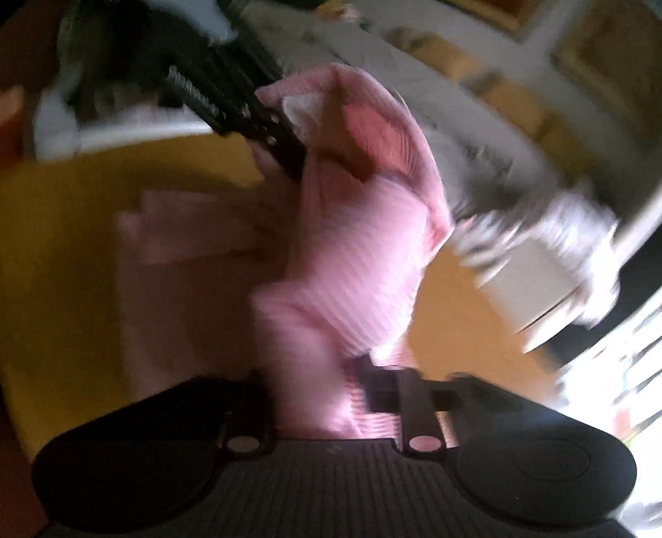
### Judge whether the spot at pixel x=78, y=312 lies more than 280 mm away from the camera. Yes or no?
no

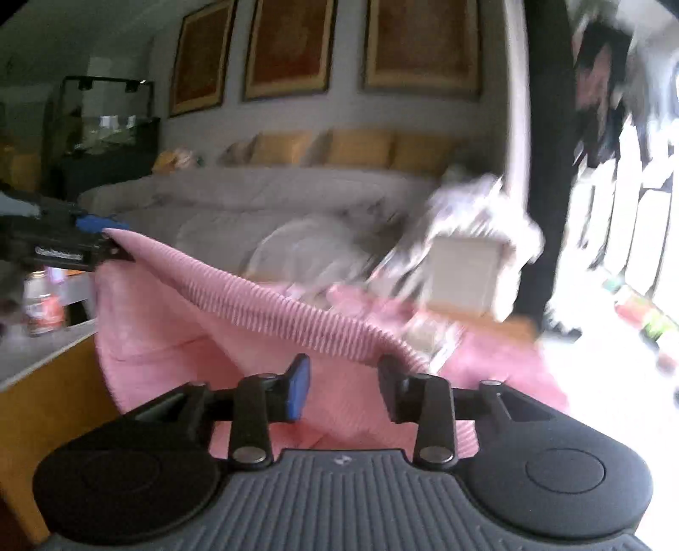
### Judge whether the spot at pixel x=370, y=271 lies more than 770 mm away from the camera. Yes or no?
yes

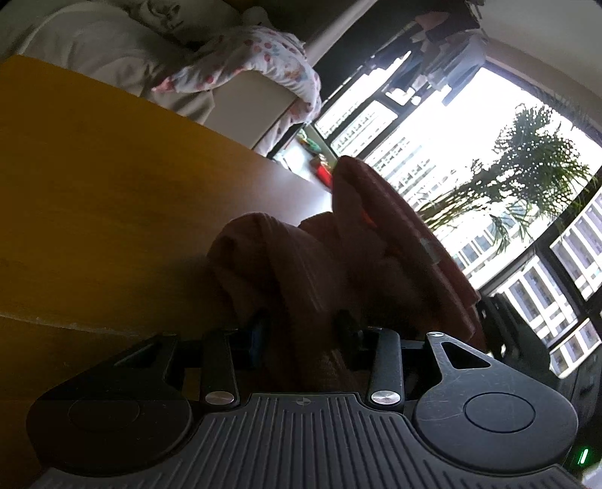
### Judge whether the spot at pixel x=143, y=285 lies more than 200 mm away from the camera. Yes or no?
no

